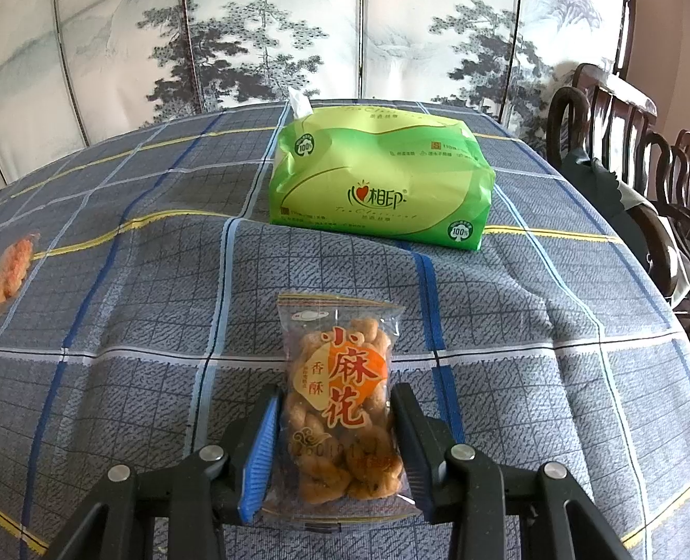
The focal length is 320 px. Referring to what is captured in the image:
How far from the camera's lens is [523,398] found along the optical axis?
0.119m

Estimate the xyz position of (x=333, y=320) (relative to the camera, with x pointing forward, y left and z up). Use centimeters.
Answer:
(12.5, 0.5, -1.6)

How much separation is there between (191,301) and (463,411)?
0.462ft

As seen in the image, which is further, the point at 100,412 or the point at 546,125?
the point at 546,125

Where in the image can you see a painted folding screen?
[263,26]

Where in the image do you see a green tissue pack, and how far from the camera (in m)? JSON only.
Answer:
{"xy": [382, 182], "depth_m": 0.168}

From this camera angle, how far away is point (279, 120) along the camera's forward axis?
0.376m

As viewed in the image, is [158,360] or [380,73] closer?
[158,360]

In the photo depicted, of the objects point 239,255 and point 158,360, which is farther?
point 239,255

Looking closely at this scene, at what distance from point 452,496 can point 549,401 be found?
0.089 metres

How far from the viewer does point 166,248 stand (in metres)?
0.178

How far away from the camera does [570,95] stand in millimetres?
742

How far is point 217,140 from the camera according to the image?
336 mm

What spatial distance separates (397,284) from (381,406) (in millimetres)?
66

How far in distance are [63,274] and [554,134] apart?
1.319m

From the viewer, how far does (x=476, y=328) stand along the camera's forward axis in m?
0.140

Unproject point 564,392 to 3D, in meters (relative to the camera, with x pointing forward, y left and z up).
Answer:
(0.119, -0.105, -0.051)

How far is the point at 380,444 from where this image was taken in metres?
0.093

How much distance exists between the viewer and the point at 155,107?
30.27 inches
